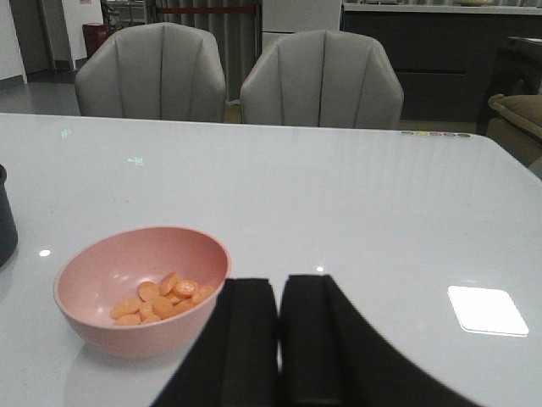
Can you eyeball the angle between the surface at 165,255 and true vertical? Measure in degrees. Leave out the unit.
25
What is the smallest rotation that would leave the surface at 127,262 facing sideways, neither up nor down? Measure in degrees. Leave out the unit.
25
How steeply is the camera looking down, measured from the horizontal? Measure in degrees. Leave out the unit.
27
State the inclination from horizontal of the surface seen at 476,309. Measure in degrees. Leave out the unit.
0
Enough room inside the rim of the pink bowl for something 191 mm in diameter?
No
